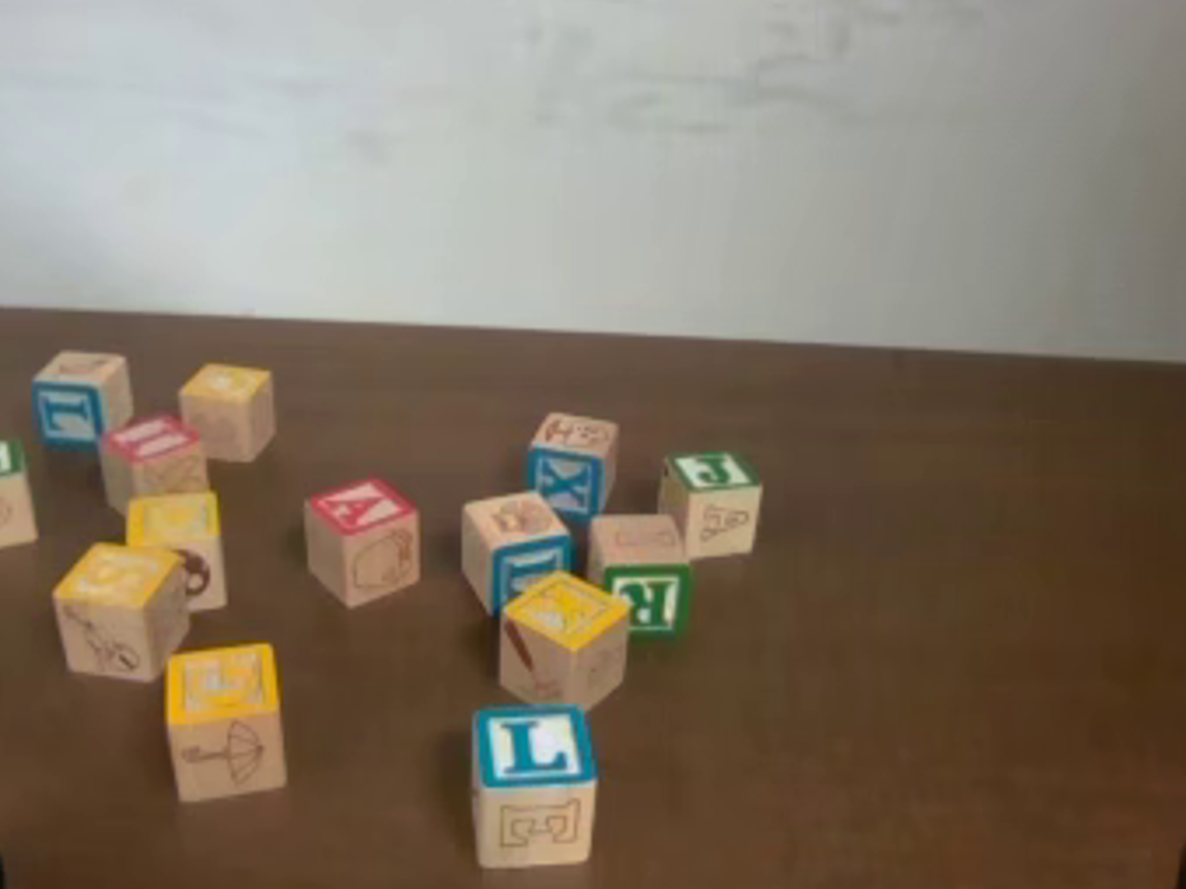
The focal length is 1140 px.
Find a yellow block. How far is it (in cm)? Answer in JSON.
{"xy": [222, 687], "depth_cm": 32.4}
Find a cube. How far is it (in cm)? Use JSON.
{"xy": [530, 740], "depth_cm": 31.0}
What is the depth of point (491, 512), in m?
0.409
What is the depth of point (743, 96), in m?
0.574
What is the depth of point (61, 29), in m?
0.564
